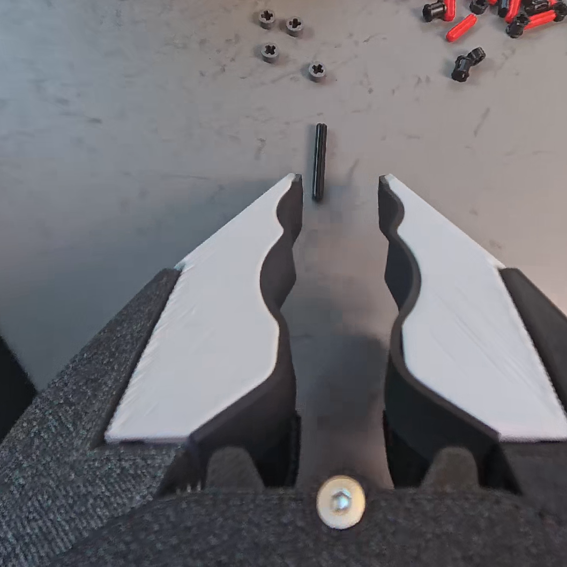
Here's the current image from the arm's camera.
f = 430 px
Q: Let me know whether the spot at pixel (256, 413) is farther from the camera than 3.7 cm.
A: yes
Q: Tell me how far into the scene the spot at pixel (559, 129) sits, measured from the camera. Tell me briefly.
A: 15.9 cm from the camera.
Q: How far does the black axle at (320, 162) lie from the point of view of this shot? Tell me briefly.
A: Approximately 16.2 cm.
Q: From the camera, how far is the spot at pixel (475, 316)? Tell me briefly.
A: Maybe 7.9 cm.
